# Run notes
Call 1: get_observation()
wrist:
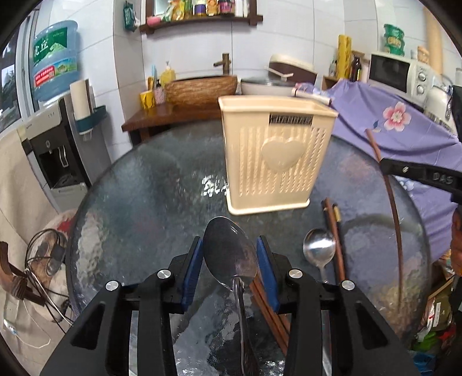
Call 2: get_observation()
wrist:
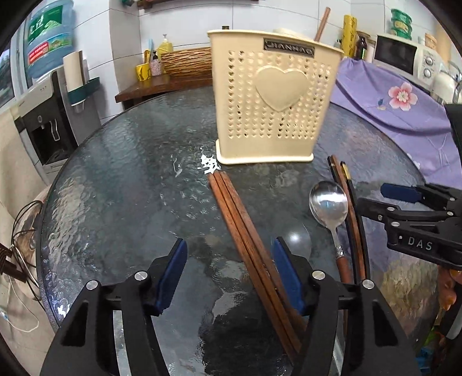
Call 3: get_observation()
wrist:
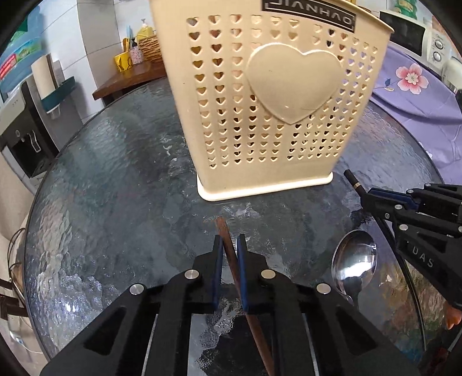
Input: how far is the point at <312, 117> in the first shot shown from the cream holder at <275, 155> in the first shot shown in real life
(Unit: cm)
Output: Around 6.4cm.
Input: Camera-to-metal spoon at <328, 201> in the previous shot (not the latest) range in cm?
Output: Around 15.4cm.
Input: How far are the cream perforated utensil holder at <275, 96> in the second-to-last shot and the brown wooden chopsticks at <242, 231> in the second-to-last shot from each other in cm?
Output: Around 13.6cm.
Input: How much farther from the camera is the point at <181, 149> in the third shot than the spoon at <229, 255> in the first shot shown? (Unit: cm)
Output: 9.0cm.
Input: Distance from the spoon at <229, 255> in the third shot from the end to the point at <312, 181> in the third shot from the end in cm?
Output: Around 18.9cm.
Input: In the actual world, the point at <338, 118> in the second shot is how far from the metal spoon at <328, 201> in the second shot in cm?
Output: Around 34.9cm.
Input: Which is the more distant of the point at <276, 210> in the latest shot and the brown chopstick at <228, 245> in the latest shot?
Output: The point at <276, 210> in the latest shot.
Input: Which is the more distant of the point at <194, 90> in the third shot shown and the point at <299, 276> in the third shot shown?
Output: The point at <299, 276> in the third shot shown.
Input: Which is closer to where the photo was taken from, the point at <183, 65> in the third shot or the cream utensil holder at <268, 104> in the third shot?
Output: The point at <183, 65> in the third shot.
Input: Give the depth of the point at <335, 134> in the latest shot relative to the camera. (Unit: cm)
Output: Around 11.5cm.
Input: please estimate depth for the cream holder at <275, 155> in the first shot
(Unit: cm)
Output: Around 20.8cm.
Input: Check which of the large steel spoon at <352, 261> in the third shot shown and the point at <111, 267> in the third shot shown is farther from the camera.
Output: The point at <111, 267> in the third shot shown.
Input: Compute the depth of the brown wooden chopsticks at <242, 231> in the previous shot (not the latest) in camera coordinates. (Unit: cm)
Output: Around 15.1cm.
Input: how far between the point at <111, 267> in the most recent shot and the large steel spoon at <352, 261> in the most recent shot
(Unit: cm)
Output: Around 18.9cm.
